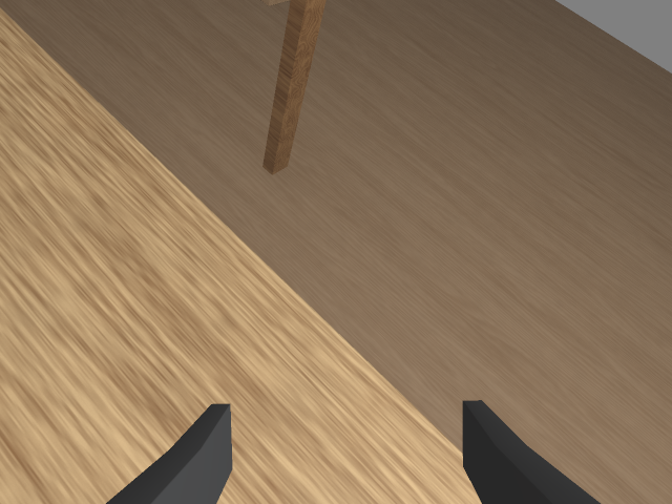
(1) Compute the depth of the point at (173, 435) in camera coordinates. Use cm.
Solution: 33.2 cm
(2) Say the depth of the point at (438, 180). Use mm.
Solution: 2022 mm
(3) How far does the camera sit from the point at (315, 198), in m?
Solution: 1.762 m
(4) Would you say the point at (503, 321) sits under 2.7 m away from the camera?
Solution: yes
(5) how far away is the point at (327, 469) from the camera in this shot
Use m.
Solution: 0.345 m
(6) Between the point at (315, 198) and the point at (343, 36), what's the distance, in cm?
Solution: 129.0 cm
